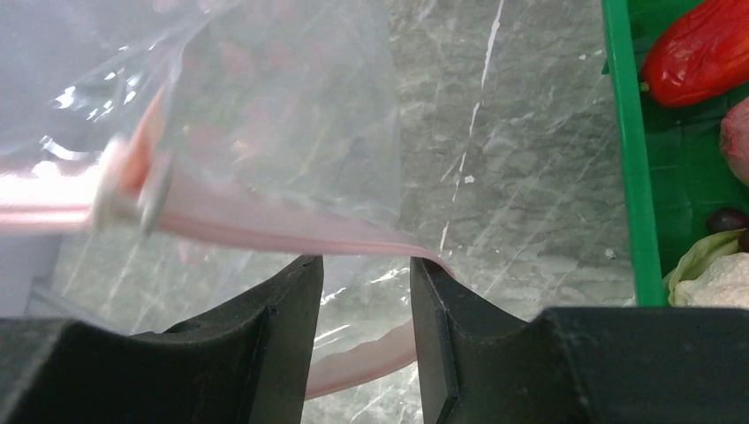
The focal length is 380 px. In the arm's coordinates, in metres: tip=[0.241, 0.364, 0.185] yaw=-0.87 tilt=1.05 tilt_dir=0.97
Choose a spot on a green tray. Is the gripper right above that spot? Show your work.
Green tray: at (682, 185)
Spot straight below the gripper: (465, 258)
Gap right in the image ≈ 0.144 m
Gap up in the image ≈ 0.047 m
Image right, in the arm's axes = (cos(yaw), sin(yaw)) = (cos(-0.87), sin(-0.87)) = (0.645, -0.764)
Image up, in the arm's axes = (-sin(yaw), cos(yaw)) = (0.764, 0.645)
Move = gap right * image right + gap up * image up = 0.144 * (0.645, -0.764) + 0.047 * (0.764, 0.645) = (0.129, -0.080) m
New position = tip + move = (0.241, 0.364) + (0.129, -0.080) = (0.370, 0.284) m
Distance to move = sqrt(0.129^2 + (-0.080)^2) = 0.152 m
Lined up (within 0.02 m)? 0.152 >= 0.02, so no
